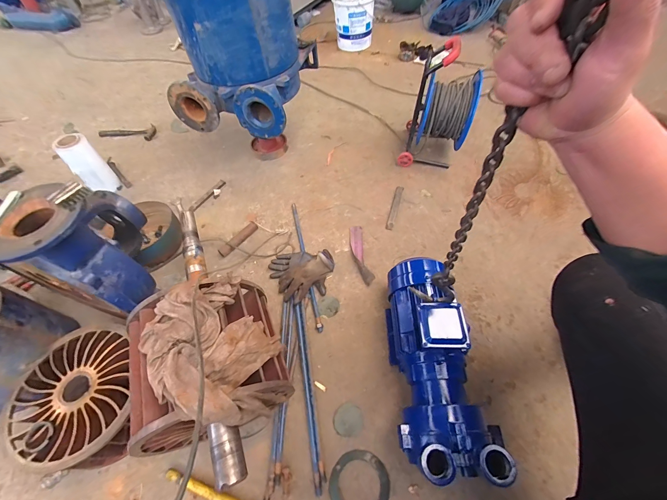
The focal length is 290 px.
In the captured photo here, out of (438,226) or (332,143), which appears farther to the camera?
(332,143)

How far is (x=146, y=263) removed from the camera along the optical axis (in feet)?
3.345

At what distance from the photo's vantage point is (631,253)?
0.293m

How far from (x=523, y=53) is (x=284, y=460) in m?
0.887

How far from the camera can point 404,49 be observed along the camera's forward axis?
1.801 meters

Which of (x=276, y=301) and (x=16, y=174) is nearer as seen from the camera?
(x=276, y=301)

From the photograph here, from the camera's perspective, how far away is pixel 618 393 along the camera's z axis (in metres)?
0.430

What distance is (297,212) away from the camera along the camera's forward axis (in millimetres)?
1190

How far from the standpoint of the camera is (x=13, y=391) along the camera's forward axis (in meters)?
0.727

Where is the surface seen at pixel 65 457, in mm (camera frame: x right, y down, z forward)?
(-601, 465, 643)

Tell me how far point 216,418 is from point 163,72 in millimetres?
2311

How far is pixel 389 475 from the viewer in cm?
71.0

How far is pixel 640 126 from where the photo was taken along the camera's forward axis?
0.244 m

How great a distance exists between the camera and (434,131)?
47.68 inches

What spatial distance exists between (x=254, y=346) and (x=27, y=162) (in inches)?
70.38

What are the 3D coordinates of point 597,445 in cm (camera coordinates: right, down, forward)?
(42.7, 31.6, 46.4)

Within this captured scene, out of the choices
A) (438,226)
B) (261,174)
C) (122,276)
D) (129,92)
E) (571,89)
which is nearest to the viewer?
(571,89)

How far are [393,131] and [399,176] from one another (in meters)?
0.303

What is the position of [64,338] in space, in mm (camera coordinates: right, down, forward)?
(-753, 248, 803)

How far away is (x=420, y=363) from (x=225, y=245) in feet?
2.605

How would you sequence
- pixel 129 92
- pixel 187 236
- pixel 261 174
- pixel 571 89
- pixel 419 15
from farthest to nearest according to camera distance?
pixel 419 15
pixel 129 92
pixel 261 174
pixel 187 236
pixel 571 89

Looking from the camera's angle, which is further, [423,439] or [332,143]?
[332,143]

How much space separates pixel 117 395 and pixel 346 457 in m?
0.595
